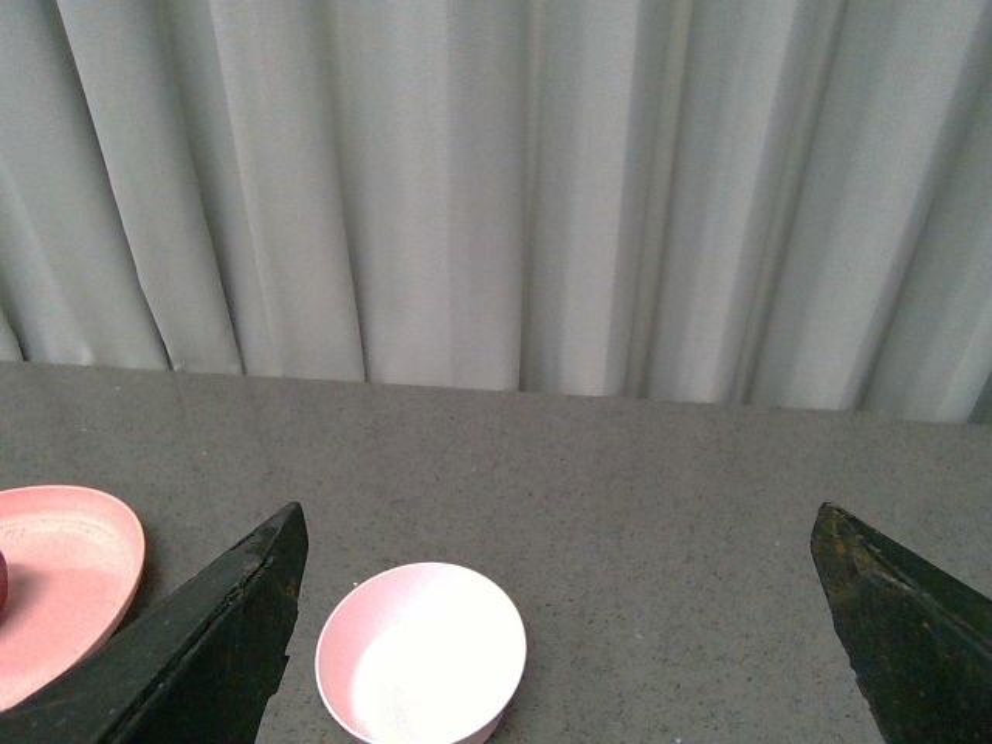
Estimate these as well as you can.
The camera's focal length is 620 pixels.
How much approach distance remains between the fingertips and the bowl at (422, 650)? Spell it out.
Answer: Nineteen centimetres
Is the target, the bowl at (422, 650), left or right of where the fingers are?
Answer: Left
Up-down offset from the TCP line to the bowl at (422, 650), per the wrist camera? Spell it out.
Answer: Down twenty-nine centimetres
